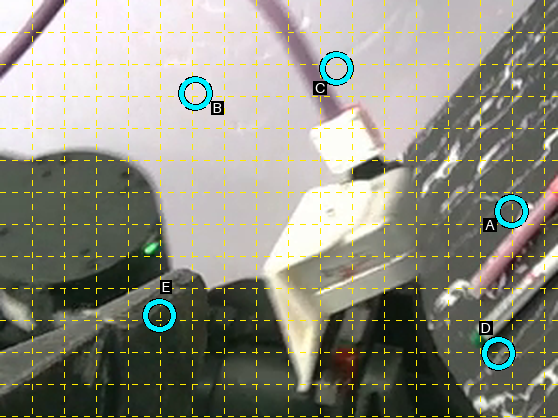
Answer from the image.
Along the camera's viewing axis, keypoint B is 78 centimeters out.
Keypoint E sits 13 centimeters from the camera.
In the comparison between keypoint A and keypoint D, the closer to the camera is keypoint D.
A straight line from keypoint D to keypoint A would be 11 centimeters long.
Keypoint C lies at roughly 77 centimeters from the camera.
